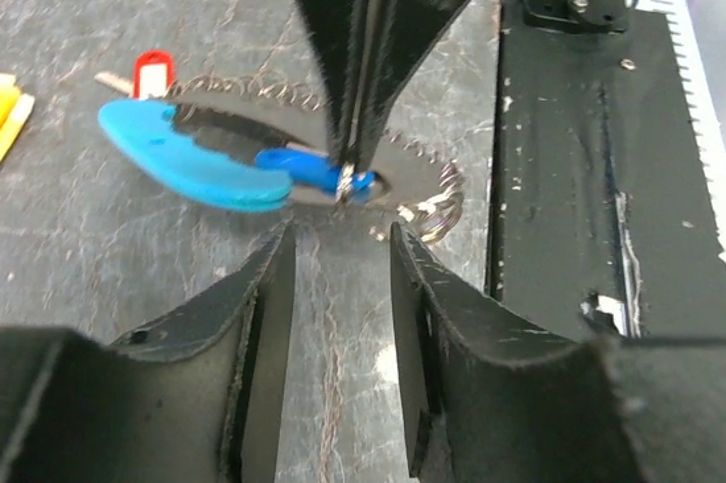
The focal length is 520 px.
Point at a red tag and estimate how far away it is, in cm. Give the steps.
Position in the image: (153, 78)
Edges: (133, 74), (174, 74)
Size in the image = 174 - 133 = 41 px
Actual size: about 2.3 cm
Depth = focal length * actual size / size in the image = 520 * 2.3 / 41 = 29.2 cm
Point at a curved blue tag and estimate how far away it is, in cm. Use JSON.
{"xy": [206, 177], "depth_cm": 16.4}
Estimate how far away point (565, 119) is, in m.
0.303
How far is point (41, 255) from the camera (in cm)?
24.3
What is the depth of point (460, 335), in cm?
7.5
